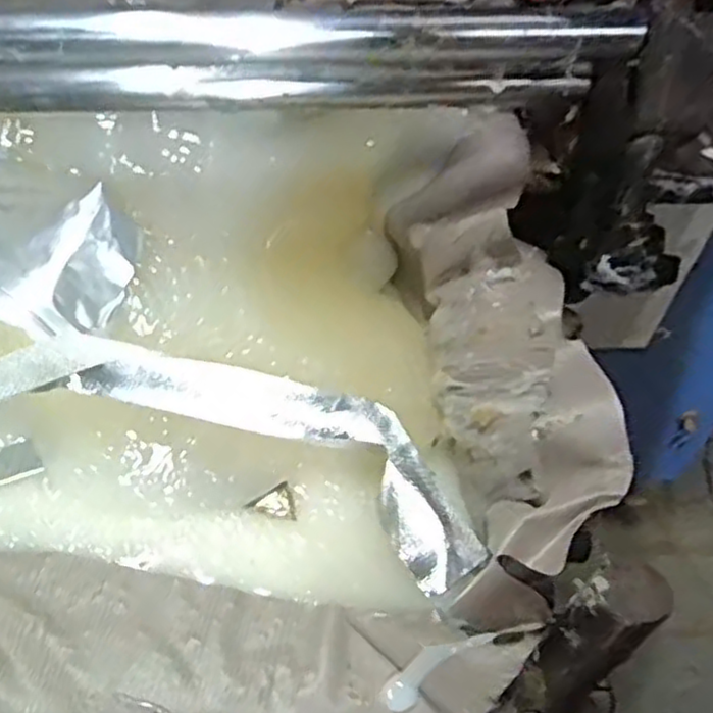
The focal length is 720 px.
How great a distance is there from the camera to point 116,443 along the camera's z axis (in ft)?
0.943

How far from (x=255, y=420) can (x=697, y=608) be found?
5.765 ft

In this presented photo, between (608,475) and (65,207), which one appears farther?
(65,207)

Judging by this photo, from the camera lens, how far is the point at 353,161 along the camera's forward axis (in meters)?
0.374

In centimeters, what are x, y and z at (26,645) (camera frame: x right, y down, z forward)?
(-12.2, 10.6, 23.3)

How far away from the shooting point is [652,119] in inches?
11.78

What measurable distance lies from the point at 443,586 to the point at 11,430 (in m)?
0.194

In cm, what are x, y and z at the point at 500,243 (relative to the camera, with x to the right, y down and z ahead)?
(5.2, -3.8, 32.6)

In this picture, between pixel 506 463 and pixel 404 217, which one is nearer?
pixel 506 463

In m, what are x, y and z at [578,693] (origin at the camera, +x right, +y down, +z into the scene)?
(0.095, 0.147, 0.309)

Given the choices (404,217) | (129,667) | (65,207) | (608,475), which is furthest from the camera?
(404,217)

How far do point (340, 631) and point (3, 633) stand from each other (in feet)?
0.422

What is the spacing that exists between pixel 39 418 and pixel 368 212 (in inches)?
7.09

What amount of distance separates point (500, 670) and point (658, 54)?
213mm

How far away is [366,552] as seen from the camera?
28.0 cm

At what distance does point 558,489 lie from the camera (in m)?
0.281

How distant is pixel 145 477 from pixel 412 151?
0.197 meters

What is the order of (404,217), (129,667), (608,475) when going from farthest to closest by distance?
(404,217) > (608,475) > (129,667)

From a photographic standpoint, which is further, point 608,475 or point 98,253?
point 98,253

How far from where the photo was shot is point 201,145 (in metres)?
0.366

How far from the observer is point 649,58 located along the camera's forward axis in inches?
11.91

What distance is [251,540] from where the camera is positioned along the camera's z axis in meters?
0.278

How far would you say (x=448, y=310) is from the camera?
0.329 meters
